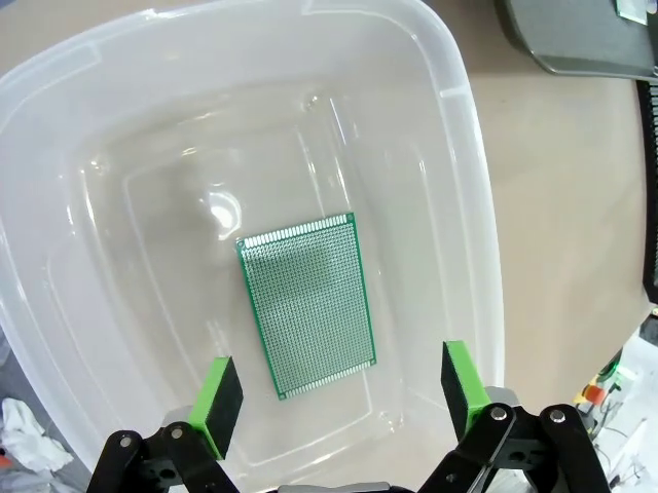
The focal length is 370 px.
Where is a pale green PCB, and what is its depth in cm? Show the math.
Position in the image: (302, 269)
Opposite edges: (256, 320), (365, 293)
Span in the image = sqrt((365 - 256)^2 + (320 - 293)^2) = 112 px
True span: about 8.1 cm
Distance from the camera = focal length * true span / span in the image = 370 * 8.1 / 112 = 26.8 cm
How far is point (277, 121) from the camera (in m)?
0.22
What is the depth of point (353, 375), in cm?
28.0
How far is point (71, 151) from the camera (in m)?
0.18
